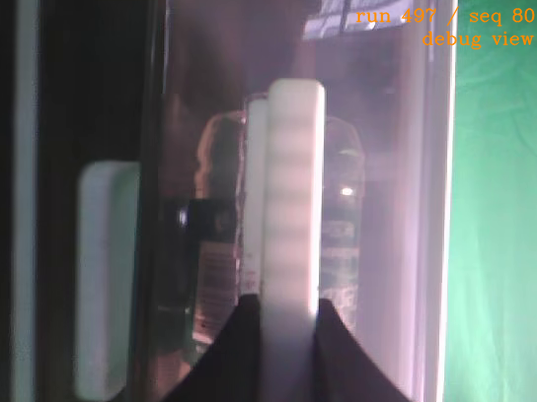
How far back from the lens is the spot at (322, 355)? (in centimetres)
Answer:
approx. 8.9 centimeters
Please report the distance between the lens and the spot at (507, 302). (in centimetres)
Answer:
approx. 39.1 centimeters
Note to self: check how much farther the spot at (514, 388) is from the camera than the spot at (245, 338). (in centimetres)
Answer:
approx. 30.5 centimeters
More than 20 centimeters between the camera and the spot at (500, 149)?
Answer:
yes
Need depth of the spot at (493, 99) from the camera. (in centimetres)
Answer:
approx. 37.9 centimeters
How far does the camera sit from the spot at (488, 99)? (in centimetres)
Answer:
approx. 38.0 centimeters
